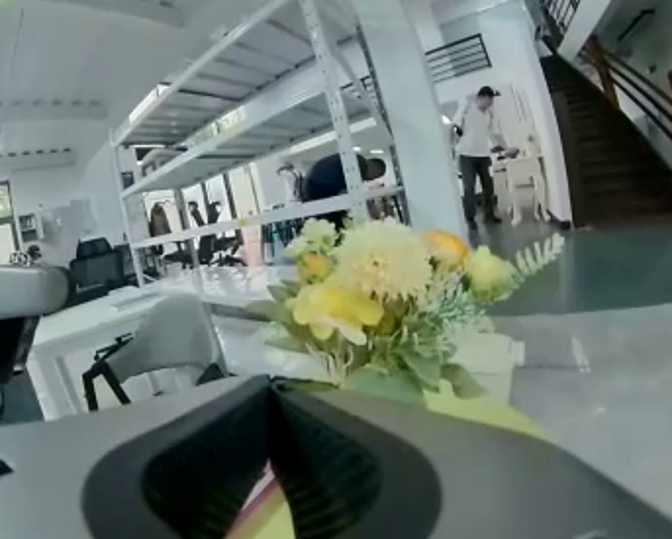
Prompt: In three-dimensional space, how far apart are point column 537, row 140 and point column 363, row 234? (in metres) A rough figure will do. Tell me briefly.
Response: Roughly 3.7 m.

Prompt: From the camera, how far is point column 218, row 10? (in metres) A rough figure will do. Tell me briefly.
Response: Depth: 1.6 m.

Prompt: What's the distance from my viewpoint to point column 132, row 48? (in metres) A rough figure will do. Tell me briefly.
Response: That's 1.9 m.

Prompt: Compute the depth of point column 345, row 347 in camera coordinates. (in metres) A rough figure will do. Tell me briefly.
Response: Roughly 0.2 m.

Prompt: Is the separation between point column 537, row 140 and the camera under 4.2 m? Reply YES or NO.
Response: YES

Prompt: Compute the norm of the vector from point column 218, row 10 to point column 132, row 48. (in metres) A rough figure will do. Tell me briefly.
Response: Best guess: 1.1 m.

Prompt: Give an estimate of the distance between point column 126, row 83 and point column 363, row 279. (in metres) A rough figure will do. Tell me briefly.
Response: My estimate is 3.7 m.

